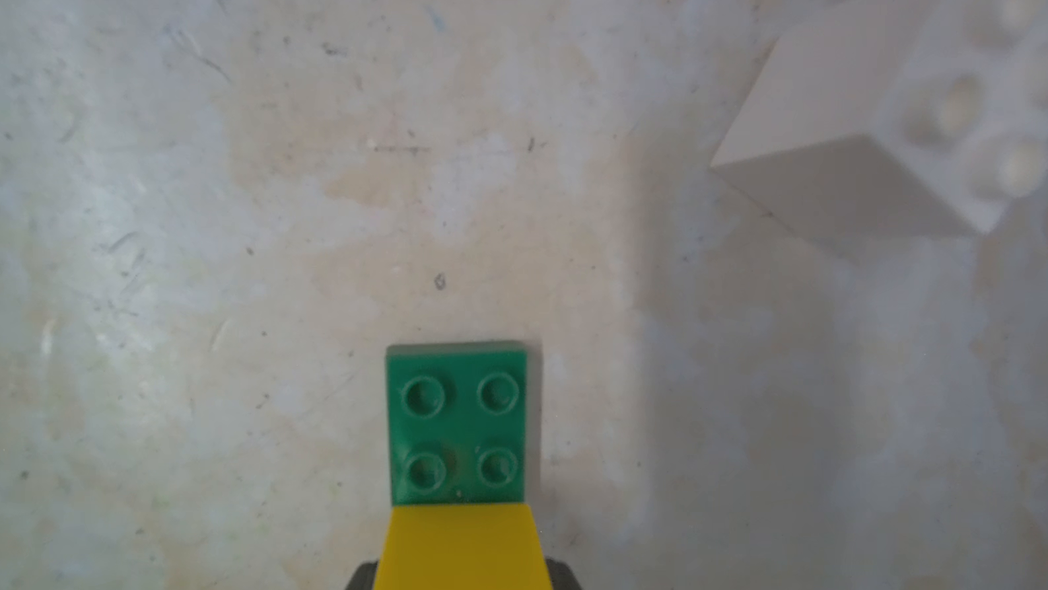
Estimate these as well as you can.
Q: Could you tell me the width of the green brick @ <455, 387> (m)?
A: 0.029 m.
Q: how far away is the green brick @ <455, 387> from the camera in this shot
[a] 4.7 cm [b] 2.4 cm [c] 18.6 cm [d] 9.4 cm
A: d
